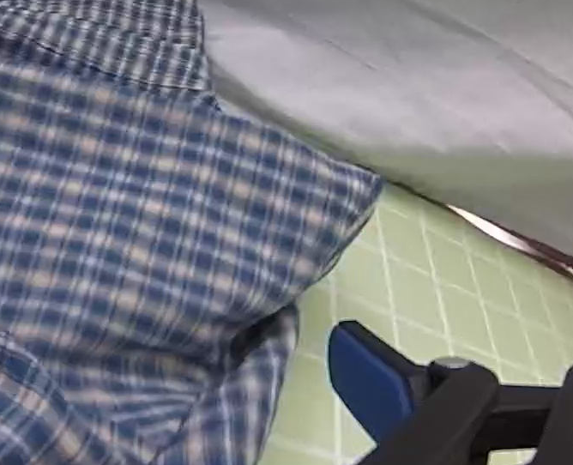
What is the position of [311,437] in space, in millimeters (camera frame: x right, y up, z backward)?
(12, -78, -235)

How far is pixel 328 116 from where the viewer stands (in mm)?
372

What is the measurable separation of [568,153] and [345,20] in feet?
0.542

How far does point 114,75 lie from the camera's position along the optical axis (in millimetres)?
296

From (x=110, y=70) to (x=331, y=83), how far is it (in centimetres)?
13.6

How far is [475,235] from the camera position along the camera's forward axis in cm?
43.3

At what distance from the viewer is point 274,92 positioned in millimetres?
364

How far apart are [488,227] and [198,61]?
24.4 centimetres

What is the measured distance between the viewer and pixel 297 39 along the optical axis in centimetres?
36.6

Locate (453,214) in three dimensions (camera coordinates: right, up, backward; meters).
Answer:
(0.117, 0.011, -0.436)

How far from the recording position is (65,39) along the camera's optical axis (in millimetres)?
288

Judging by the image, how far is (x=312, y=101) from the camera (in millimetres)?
370

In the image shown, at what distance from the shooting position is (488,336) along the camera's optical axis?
35.4 cm

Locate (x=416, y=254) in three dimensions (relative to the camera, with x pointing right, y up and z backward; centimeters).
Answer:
(7.7, -1.4, -37.2)

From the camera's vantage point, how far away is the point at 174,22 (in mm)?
324
